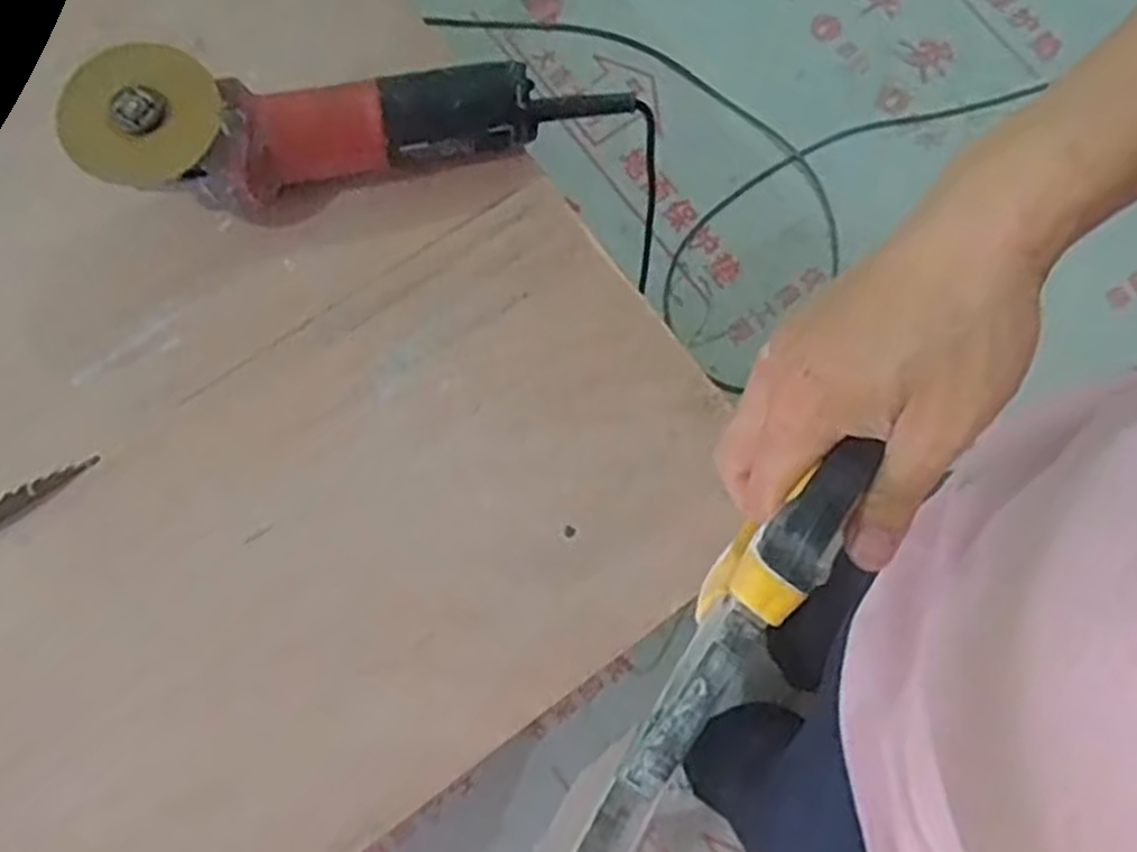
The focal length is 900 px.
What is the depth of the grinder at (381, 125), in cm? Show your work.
Endpoints: (67, 80), (634, 110)
Physical size ≈ 36.2 cm
Size in pixels = √((634 − 67)² + (110 − 80)²) = 568 px
Depth = focal length × physical size / size in pixels = 900 × 36.2 / 568 = 57.4 cm
